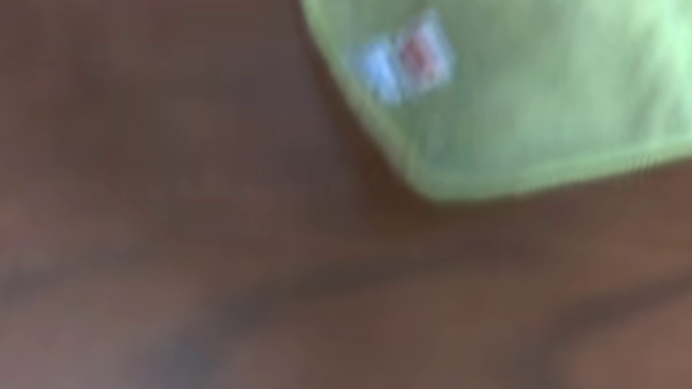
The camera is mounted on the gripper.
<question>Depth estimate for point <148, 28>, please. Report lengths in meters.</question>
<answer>0.254m</answer>
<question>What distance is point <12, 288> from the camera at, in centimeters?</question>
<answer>23.5cm</answer>
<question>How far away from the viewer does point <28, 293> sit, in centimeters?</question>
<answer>23.5cm</answer>
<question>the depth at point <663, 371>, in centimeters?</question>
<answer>24.7cm</answer>
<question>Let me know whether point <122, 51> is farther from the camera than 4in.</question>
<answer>yes</answer>
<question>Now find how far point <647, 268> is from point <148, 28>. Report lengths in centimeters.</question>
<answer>18.8cm</answer>
